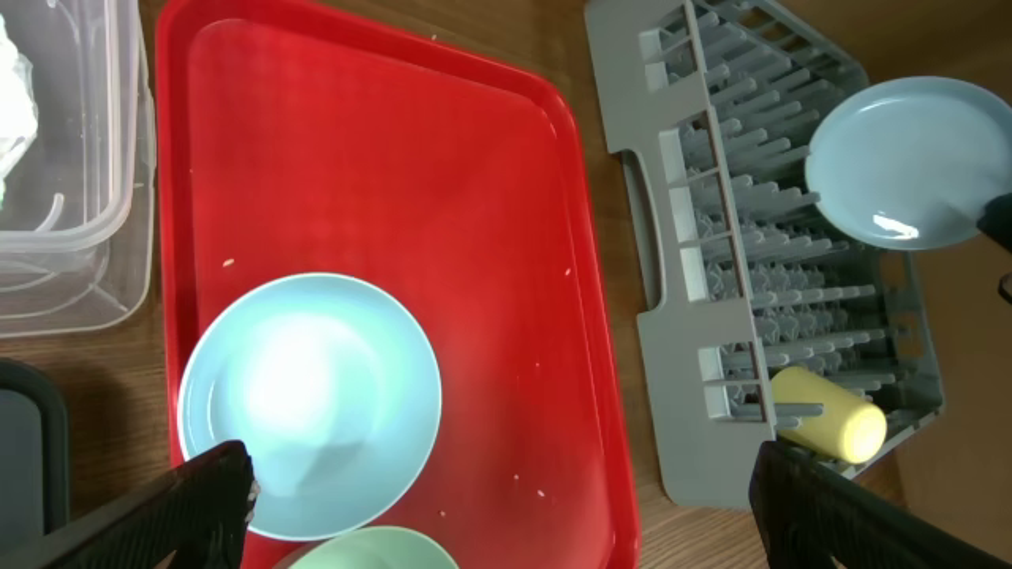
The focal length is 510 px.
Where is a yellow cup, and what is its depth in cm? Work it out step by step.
Pixel: (845, 433)
Edges: (809, 446), (839, 387)
Apparent span = sqrt((839 - 809)**2 + (446 - 387)**2) = 66 px
True span ~ 6.2 cm
Depth = focal length * true span / apparent span = 510 * 6.2 / 66 = 47.9 cm
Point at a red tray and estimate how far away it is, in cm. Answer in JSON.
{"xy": [370, 155], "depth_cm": 32.4}
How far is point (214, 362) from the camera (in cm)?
23.3
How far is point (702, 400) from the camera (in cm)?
41.4
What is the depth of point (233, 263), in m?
0.263
